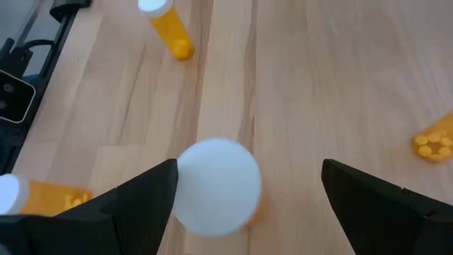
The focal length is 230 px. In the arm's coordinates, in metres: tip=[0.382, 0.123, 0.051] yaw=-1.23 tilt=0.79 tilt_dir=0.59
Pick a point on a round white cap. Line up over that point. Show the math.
Round white cap: at (217, 197)
Going straight down, the gripper lands at: (249, 167)
Gap right in the picture ≈ -0.014 m
Gap up in the picture ≈ -0.014 m
Picture right, in the arm's axes = (cos(yaw), sin(yaw)) = (cos(-1.23), sin(-1.23)) = (0.334, -0.942)
Picture up, in the arm's axes = (-sin(yaw), cos(yaw)) = (0.942, 0.334)
Move = gap right * picture right + gap up * picture up = -0.014 * (0.334, -0.942) + (-0.014) * (0.942, 0.334) = (-0.018, 0.009) m
Target = tip + move = (0.382, 0.123) + (-0.018, 0.009) = (0.364, 0.132) m
Distance to move = sqrt((-0.018)^2 + 0.009^2) = 0.02012 m
Lined up already (within 0.02 m)? 0.02012 >= 0.02, so no
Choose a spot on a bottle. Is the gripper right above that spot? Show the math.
Bottle: at (168, 25)
Going straight down, the gripper lands at: (249, 167)
Gap right in the picture ≈ -0.065 m
Gap up in the picture ≈ 0.125 m
Picture right, in the arm's axes = (cos(yaw), sin(yaw)) = (cos(-1.23), sin(-1.23)) = (0.334, -0.942)
Picture up, in the arm's axes = (-sin(yaw), cos(yaw)) = (0.942, 0.334)
Move = gap right * picture right + gap up * picture up = -0.065 * (0.334, -0.942) + 0.125 * (0.942, 0.334) = (0.096, 0.103) m
Target = tip + move = (0.382, 0.123) + (0.096, 0.103) = (0.478, 0.226) m
Distance to move = sqrt(0.096^2 + 0.103^2) = 0.141 m
Lined up (within 0.02 m)? 0.141 >= 0.02, so no
